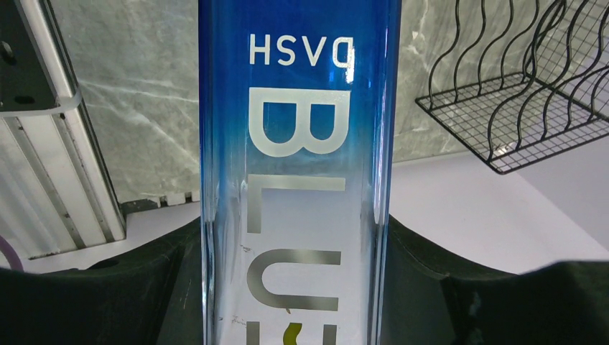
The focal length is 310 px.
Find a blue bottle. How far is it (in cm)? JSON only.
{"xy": [299, 57], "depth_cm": 8.7}
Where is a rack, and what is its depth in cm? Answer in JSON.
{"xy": [491, 113], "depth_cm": 50.5}
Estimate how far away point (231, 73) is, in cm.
8.8
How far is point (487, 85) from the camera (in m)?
0.447
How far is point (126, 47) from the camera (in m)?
0.239
